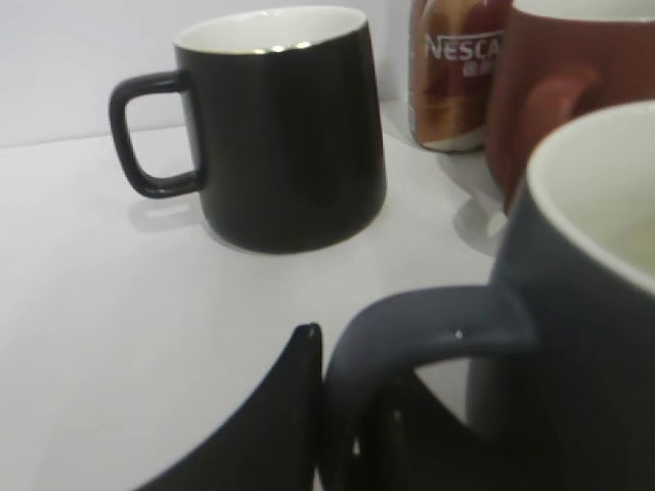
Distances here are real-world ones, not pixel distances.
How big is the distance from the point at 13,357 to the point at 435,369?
14.5cm

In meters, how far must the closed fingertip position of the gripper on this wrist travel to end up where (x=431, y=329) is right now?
0.042

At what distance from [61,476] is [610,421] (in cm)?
13.5

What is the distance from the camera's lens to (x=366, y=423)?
3.63 inches

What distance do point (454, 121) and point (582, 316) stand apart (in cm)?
22.0

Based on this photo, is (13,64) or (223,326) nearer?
(223,326)

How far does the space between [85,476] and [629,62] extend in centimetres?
21.4

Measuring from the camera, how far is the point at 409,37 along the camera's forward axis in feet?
0.928

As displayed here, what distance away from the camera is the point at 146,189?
8.76 inches

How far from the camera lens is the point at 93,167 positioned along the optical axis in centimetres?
31.6

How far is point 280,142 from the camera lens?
0.191 metres

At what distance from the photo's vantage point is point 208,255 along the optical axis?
0.221 meters

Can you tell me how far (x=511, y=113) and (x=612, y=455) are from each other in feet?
0.518

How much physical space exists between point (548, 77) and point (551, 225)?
130mm

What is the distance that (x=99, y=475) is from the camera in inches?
5.37

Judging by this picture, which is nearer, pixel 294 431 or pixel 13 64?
pixel 294 431

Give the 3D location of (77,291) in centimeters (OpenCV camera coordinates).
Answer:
(-10.3, 2.6, 20.8)

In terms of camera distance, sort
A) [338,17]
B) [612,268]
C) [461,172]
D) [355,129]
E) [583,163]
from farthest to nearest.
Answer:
[461,172] → [338,17] → [355,129] → [583,163] → [612,268]

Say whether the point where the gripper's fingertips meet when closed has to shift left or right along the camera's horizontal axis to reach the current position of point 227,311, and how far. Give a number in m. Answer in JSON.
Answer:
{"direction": "left", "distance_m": 0.040}

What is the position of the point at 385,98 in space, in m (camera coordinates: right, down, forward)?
(0.044, -0.098, 0.380)

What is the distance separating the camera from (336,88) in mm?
190

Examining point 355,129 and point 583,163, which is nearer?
point 583,163

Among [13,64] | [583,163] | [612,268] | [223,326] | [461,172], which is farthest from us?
[13,64]

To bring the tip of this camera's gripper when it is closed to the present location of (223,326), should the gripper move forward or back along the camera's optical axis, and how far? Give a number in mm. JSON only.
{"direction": "forward", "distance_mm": 61}

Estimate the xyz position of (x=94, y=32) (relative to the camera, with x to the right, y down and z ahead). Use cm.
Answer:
(-15.3, -12.9, 33.3)

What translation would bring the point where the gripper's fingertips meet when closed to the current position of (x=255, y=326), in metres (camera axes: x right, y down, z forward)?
(-0.028, 0.003, 0.059)

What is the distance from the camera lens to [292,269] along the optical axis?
206mm
